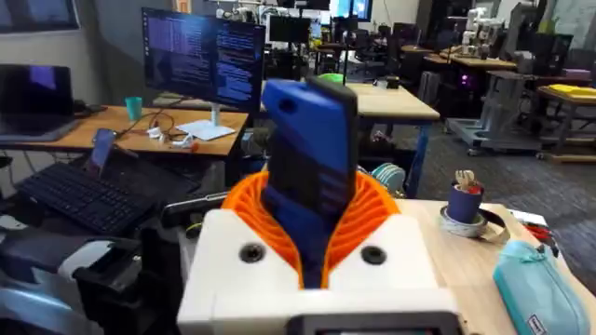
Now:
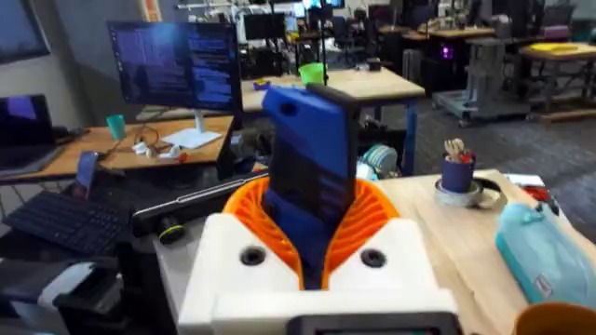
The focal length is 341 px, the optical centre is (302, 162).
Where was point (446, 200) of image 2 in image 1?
[449, 228]
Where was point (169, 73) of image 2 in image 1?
[193, 65]
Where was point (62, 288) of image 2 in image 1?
[82, 262]
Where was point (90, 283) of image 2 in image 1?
[108, 261]
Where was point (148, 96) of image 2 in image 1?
[170, 83]
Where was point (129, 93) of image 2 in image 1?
[152, 78]
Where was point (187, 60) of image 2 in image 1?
[213, 54]
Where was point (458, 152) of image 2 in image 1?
[468, 183]
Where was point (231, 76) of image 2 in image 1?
[253, 76]
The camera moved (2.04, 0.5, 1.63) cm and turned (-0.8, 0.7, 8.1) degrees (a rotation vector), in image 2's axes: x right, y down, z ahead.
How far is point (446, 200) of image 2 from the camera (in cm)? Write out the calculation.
Same point in image 1: (449, 228)
Lens distortion: small
With the camera's turn undone = (449, 228) rotated by (0.8, -0.7, -8.1) degrees = (451, 202)
Parallax in x = 451 - 446 = 5 px, too small to triangulate
Estimated depth: about 80.0 cm
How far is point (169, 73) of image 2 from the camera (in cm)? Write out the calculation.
Same point in image 1: (193, 65)
Lens distortion: small
With the camera's turn undone = (193, 65) rotated by (0.8, -0.7, -8.1) degrees = (175, 76)
Parallax in x = 175 - 169 = 6 px, too small to triangulate
Estimated depth: about 142.1 cm
